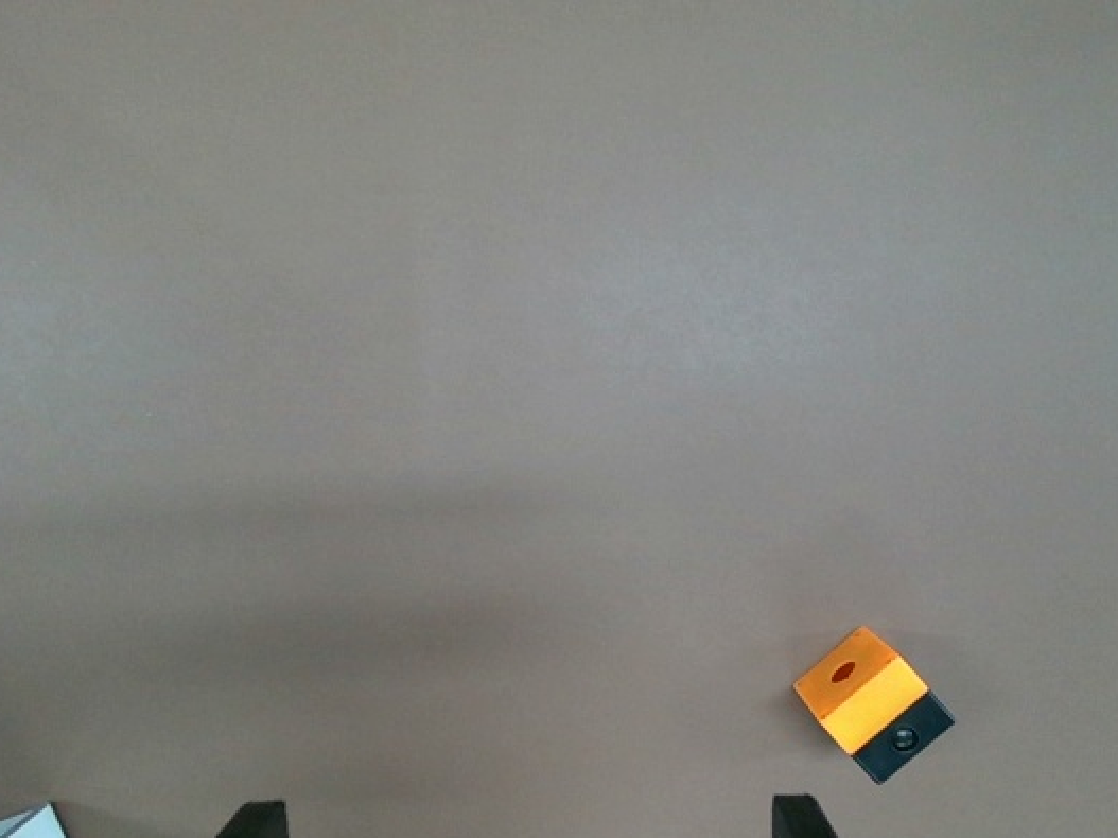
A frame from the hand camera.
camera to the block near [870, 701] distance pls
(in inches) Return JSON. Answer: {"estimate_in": 22}
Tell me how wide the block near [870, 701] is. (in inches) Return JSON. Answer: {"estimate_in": 4}
